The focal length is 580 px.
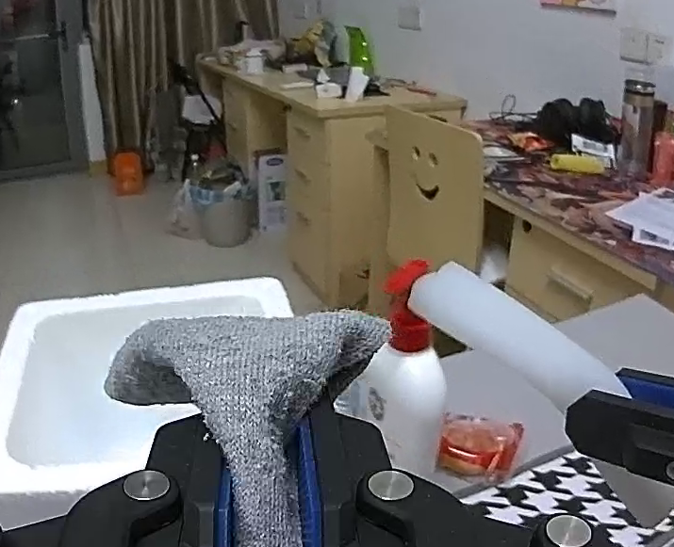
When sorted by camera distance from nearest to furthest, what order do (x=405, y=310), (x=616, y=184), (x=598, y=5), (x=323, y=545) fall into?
(x=323, y=545)
(x=405, y=310)
(x=616, y=184)
(x=598, y=5)

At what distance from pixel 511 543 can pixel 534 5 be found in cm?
180.4

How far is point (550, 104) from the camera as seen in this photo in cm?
134.1

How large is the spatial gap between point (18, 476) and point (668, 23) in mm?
1514

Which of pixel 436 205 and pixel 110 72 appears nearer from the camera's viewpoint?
pixel 436 205

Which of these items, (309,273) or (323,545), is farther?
(309,273)

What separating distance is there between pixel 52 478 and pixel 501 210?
3.634 ft

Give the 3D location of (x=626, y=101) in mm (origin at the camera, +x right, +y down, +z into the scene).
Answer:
(665, -369, 1157)

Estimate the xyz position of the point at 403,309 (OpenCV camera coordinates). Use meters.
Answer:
(0.039, 0.021, 0.339)

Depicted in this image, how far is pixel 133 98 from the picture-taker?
3.344 meters

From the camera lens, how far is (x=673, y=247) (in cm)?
84.3

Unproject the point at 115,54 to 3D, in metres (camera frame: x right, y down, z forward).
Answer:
(-1.346, -1.345, 3.199)

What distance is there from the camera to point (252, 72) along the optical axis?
2.592 meters

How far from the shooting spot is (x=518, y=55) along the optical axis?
5.553 feet

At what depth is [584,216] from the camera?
3.152 feet

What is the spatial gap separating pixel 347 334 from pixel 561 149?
1.359 meters

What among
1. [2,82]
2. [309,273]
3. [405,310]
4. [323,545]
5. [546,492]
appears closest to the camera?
[323,545]

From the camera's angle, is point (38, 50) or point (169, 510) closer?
point (169, 510)

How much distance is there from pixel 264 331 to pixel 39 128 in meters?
3.927

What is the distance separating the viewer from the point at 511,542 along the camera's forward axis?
3.02 inches

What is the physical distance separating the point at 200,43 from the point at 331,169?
6.943ft

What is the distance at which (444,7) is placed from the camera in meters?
1.966

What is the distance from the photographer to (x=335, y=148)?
182.1 centimetres
